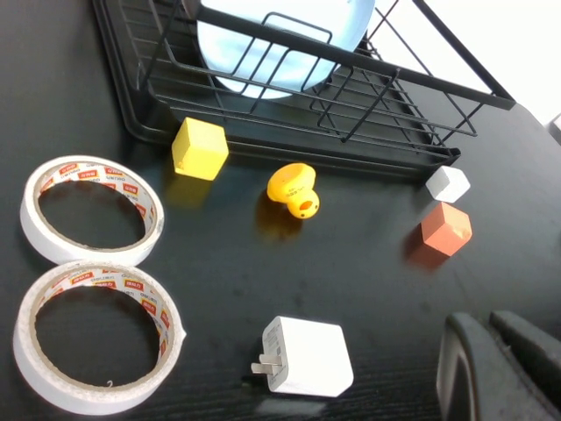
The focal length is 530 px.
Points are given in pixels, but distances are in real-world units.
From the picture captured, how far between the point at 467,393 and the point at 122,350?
270mm

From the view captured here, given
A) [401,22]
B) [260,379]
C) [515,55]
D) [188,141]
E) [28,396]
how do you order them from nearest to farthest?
[28,396], [260,379], [188,141], [401,22], [515,55]

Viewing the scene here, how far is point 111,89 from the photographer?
496mm

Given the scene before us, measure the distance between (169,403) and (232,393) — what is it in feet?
0.142

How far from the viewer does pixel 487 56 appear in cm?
112.6

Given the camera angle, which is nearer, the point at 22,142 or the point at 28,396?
the point at 28,396

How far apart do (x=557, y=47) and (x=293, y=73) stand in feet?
2.927

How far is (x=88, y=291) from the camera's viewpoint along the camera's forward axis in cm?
34.2

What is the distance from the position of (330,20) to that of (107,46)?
24.4cm

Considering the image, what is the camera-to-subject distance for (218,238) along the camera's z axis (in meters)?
0.430

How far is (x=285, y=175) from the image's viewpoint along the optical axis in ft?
1.587

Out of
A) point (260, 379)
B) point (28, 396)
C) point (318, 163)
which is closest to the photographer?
point (28, 396)

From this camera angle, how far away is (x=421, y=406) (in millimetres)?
412

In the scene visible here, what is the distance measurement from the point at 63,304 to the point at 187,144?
0.569ft

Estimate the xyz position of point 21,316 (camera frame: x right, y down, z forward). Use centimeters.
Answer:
(-14.1, 5.5, 29.5)

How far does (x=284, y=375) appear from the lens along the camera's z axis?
1.113 ft

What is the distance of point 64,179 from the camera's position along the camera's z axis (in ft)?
1.267

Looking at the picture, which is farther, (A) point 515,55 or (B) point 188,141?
(A) point 515,55

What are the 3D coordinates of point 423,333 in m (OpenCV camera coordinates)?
(0.130, 0.104, 0.473)

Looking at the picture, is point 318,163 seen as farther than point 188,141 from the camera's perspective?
Yes

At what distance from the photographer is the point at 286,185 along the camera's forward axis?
18.70 inches

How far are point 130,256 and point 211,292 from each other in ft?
0.218

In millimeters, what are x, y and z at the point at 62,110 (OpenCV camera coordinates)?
(-179, -89, 445)
